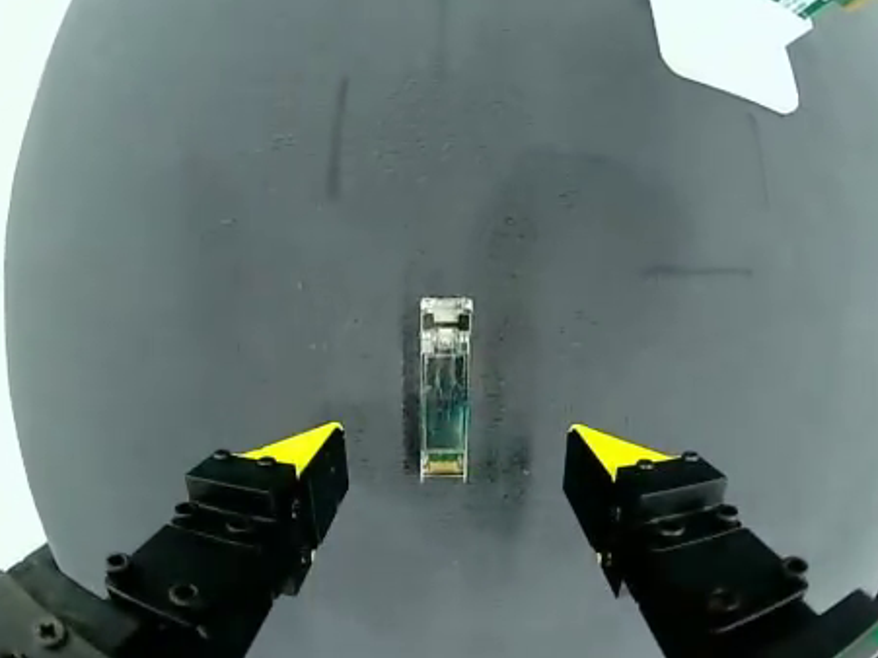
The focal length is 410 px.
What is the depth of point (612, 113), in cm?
12.9
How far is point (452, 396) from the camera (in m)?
0.117
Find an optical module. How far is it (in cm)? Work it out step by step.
Position in the image: (446, 417)
Edge pixels: (419, 389), (470, 389)
Size in pixels = 470 - 419 = 51 px
Real size ~ 1.5 cm
Depth = focal length * real size / size in pixels = 410 * 1.5 / 51 = 12.1 cm
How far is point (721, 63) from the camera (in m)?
0.132
